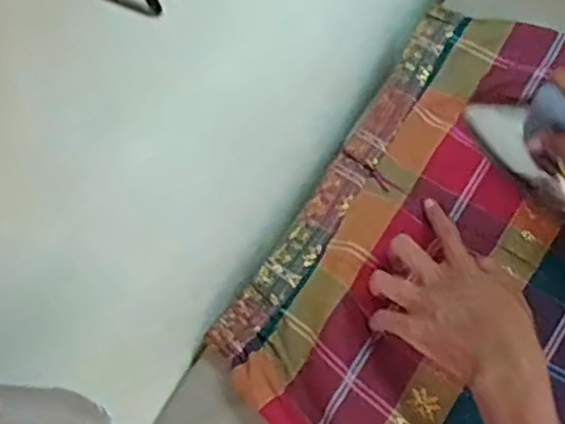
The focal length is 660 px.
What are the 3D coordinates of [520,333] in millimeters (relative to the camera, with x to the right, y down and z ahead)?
(166, 86, 441)

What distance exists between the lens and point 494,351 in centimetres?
42.4

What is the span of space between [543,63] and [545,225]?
151 mm

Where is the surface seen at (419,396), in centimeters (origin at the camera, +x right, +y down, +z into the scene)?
(11.1, 15.2, 52.4)

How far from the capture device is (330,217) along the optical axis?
0.580 m

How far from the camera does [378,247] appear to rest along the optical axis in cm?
55.7

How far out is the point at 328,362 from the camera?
53.4cm

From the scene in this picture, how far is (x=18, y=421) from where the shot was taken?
1.006 ft

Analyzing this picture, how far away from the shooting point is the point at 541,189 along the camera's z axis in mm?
554

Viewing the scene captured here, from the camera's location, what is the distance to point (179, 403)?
0.557 m

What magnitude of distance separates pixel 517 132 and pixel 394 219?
13.6 cm

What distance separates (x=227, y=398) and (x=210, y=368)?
2.9cm

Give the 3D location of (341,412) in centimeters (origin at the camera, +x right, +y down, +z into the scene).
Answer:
(4.7, 16.2, 52.4)

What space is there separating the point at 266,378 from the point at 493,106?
12.18 inches

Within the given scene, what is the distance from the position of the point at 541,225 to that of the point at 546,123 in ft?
0.307

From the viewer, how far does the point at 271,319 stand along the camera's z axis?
1.822ft

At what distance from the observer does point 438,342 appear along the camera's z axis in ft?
1.550
